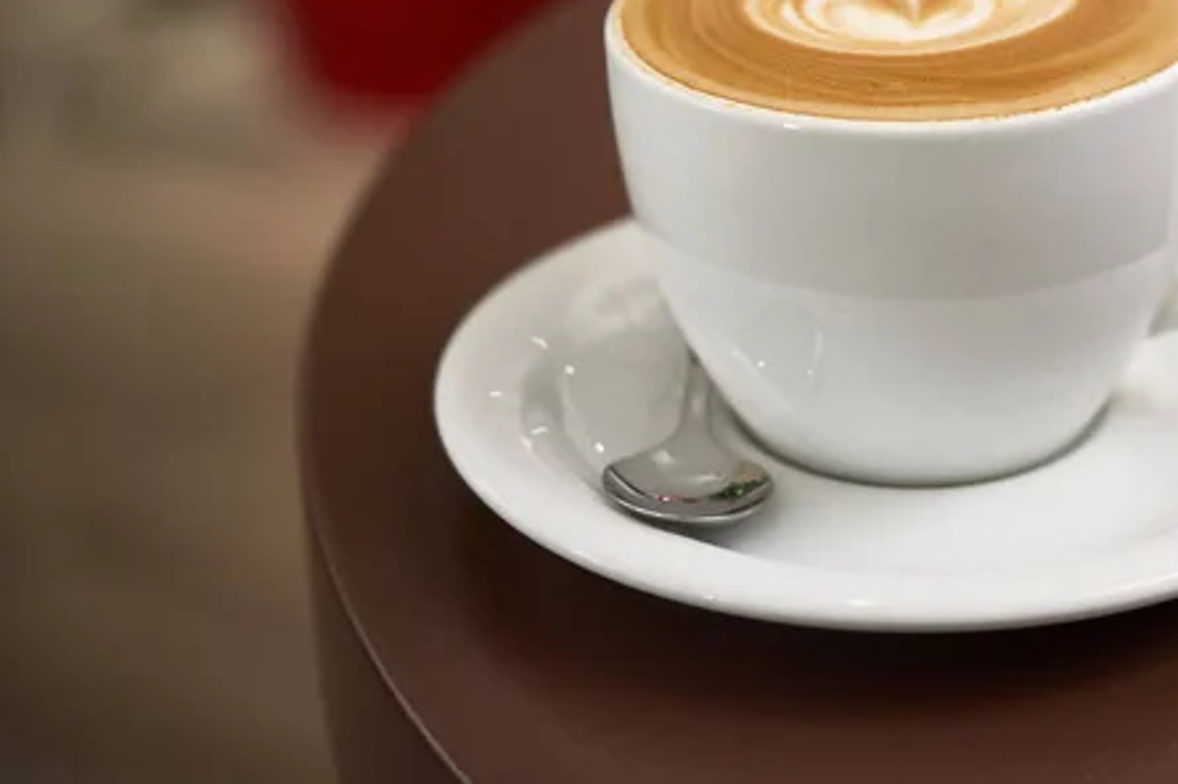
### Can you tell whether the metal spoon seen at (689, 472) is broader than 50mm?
no

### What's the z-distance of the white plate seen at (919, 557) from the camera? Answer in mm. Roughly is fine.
512mm from the camera.

